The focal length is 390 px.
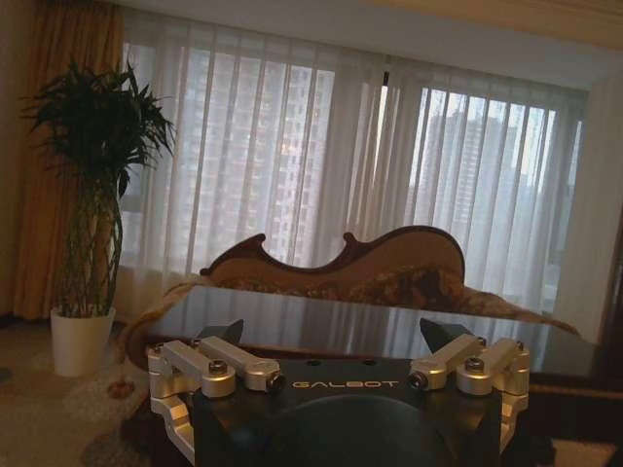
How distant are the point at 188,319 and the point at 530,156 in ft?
10.793

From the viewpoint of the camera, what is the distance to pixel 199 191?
2933 millimetres

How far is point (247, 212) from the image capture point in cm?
298.6

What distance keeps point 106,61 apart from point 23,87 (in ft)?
1.837

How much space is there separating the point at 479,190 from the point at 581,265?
37.45 inches

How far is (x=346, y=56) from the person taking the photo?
298.0 centimetres

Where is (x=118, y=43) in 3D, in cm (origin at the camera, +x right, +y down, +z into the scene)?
(-137.3, -137.6, 269.0)

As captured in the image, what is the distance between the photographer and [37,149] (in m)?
2.646

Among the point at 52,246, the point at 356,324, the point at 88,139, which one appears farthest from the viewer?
the point at 52,246

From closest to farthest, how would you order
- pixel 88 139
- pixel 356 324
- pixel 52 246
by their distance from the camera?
pixel 356 324 → pixel 88 139 → pixel 52 246

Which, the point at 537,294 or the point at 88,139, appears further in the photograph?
the point at 537,294

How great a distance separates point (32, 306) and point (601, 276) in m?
3.848

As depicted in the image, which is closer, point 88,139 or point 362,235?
point 88,139

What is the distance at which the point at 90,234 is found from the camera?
2.128 meters

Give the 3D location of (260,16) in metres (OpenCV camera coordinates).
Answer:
(-0.334, -1.426, 2.448)

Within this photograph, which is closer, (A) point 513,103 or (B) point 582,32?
(B) point 582,32

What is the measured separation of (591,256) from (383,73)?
1983 mm

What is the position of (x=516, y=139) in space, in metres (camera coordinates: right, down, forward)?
(1.707, -0.822, 3.186)

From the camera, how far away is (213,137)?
2.920m

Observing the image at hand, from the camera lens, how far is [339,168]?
9.974ft

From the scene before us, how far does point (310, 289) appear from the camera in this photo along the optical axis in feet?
7.429

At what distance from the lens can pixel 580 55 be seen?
234.3 cm

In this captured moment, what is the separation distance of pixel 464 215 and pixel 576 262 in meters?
0.869
